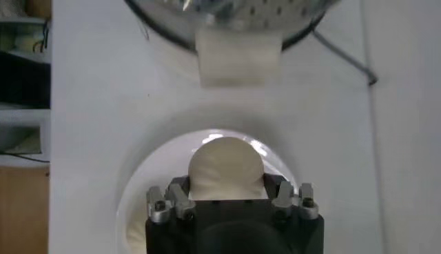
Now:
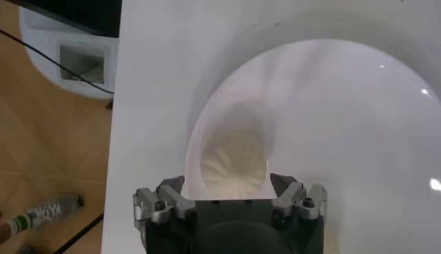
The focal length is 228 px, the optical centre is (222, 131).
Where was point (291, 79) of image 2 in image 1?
[188, 157]
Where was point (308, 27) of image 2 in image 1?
[197, 117]
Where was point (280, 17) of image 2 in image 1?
[176, 113]
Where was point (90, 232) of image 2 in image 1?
out of view
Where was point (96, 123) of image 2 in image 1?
[34, 191]
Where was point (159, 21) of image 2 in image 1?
[84, 125]
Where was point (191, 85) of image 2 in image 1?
[116, 170]
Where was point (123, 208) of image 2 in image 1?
out of view
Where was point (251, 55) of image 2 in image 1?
[159, 142]
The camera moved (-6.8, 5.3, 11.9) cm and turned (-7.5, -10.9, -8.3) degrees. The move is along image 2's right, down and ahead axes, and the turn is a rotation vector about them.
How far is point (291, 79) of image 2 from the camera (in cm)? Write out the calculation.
In image 1: (188, 157)
Lens distortion: small
Corrected for the turn = (188, 157) rotated by (7.5, 10.9, 8.3) degrees = (230, 125)
Parallax in x = 230 − 291 = -61 px
Pixels from centre = 230 − 222 = 8 px
Depth = (focal length × move right − pixels from centre × move ahead) ÷ parallax = (228 × (-6.8) − 8 × 11.9) ÷ (-61) = (-1550.4 − 95.2) ÷ (-61) = -1645.6 ÷ (-61) = 27.0 cm
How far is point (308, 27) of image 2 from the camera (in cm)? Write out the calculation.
In image 1: (197, 117)
Lens distortion: small
Corrected for the turn = (197, 117) rotated by (7.5, 10.9, 8.3) degrees = (245, 86)
Parallax in x = 245 − 308 = -63 px
Pixels from centre = 245 − 222 = 23 px
Depth = (focal length × move right − pixels from centre × move ahead) ÷ parallax = (228 × (-6.8) − 23 × 11.9) ÷ (-63) = (-1550.4 − 273.7) ÷ (-63) = -1824.1 ÷ (-63) = 29.0 cm
